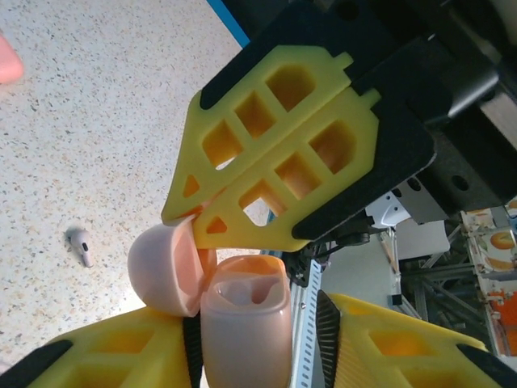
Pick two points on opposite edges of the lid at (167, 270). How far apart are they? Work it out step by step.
True size ≈ 2.3 cm
Edge pixels: (154, 308), (187, 217)
Apparent size = √((187 - 154)² + (308 - 217)²) = 97 px
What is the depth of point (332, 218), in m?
0.076
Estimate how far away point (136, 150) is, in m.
0.347
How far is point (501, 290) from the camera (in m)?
2.667
